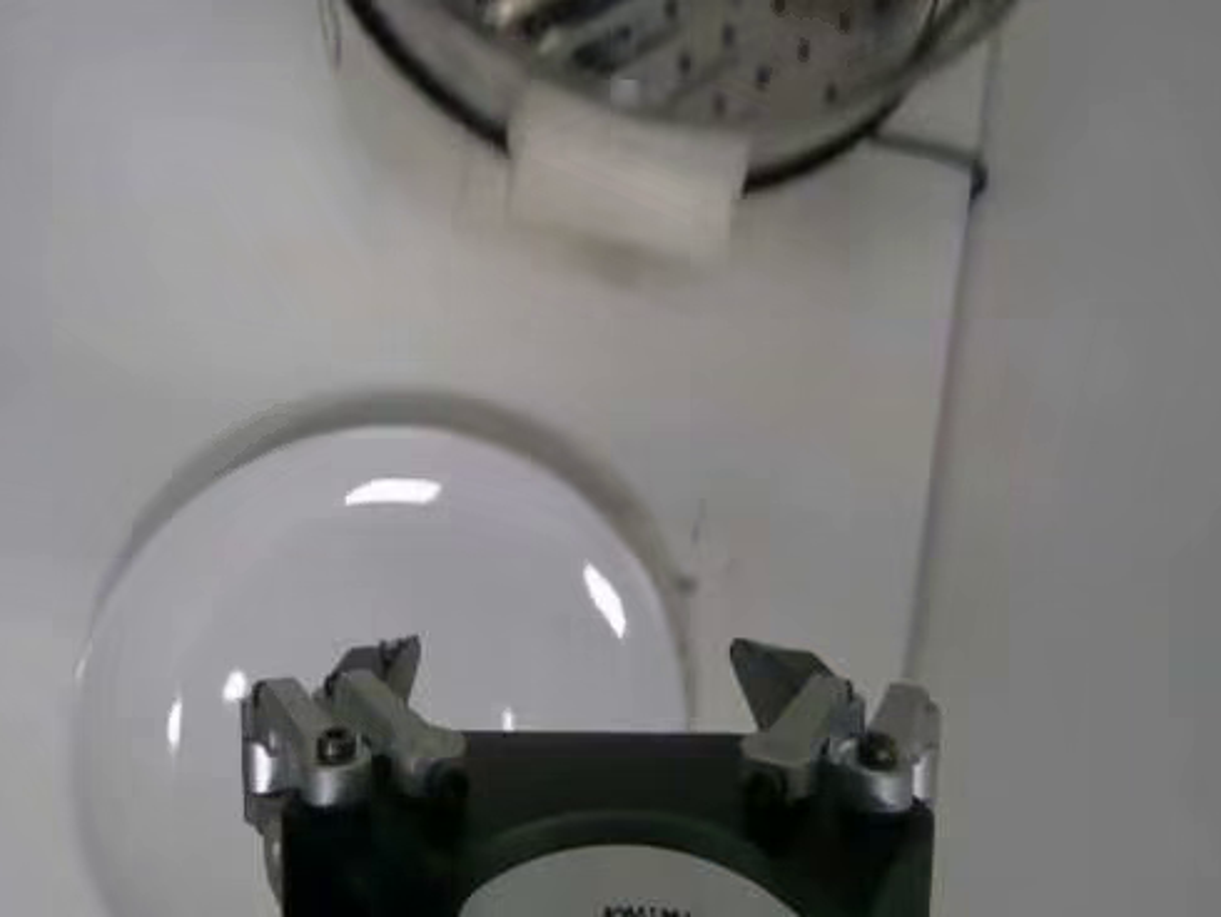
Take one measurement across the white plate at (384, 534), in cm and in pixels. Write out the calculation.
Actual size ≈ 29.4 cm
Edge pixels: (78, 770), (611, 528)
Size in pixels = √((611 - 78)² + (770 - 528)²) = 585 px
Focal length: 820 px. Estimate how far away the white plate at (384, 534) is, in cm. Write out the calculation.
Depth = focal length × actual size / size in pixels = 820 × 29.4 / 585 = 41.2 cm
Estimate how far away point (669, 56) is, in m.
0.343
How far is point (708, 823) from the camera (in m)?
0.134
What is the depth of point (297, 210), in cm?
45.1
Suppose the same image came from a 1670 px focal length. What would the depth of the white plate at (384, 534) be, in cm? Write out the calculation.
Depth = focal length × actual size / size in pixels = 1670 × 29.4 / 585 = 83.9 cm
